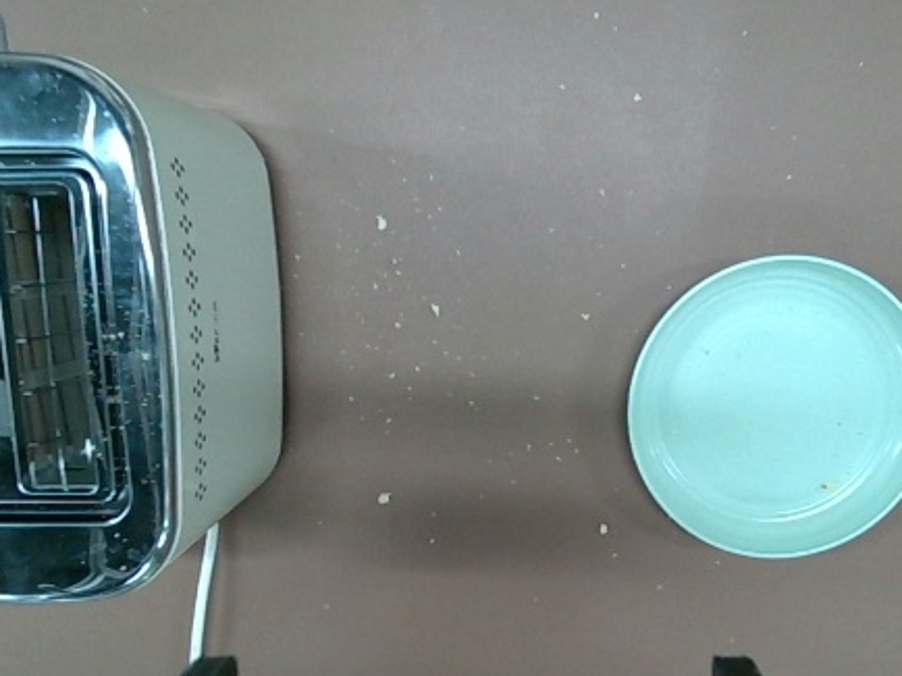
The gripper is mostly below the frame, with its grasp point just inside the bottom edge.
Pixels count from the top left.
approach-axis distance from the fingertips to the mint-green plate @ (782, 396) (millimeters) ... 370
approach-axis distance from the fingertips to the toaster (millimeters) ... 225
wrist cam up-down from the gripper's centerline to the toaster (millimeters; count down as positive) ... -67
